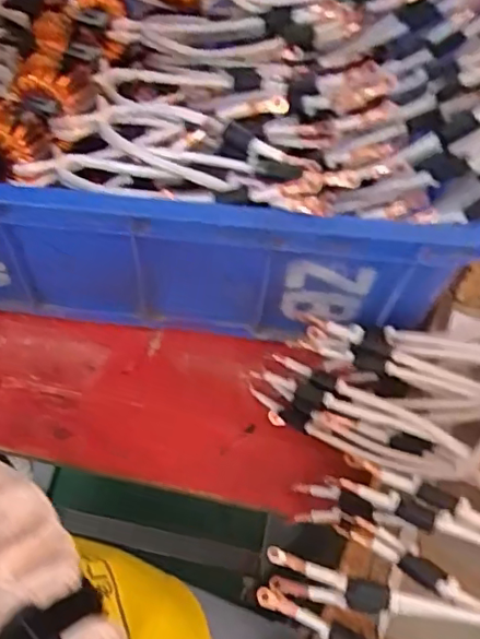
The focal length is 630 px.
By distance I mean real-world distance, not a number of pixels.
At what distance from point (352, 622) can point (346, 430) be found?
0.563ft

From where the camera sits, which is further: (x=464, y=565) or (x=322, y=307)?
(x=322, y=307)

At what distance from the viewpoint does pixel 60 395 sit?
641 mm

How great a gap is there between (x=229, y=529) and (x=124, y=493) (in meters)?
0.189

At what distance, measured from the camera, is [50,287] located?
25.75 inches

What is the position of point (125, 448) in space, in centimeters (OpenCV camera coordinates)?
(-11.5, 13.0, 61.6)

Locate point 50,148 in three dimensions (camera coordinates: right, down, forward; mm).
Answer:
(-175, -155, 591)

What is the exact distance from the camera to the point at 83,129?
0.603m

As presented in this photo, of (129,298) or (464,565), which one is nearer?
(464,565)

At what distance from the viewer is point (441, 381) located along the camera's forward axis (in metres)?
0.582

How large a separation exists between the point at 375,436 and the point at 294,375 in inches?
3.65

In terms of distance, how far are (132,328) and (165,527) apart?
0.488 meters

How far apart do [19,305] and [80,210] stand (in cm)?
20.6

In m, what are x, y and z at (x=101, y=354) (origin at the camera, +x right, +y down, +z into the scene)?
(-0.150, 0.038, 0.670)

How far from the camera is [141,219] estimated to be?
1.729ft

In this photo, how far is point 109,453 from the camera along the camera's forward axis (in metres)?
0.612

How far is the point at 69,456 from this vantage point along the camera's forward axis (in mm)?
615

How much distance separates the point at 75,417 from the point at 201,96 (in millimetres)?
355

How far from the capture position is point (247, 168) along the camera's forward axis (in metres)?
0.576

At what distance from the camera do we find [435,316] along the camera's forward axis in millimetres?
699

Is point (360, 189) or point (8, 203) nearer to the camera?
point (8, 203)

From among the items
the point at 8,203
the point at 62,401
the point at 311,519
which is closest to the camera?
the point at 8,203

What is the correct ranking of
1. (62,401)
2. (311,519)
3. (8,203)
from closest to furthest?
(8,203)
(311,519)
(62,401)
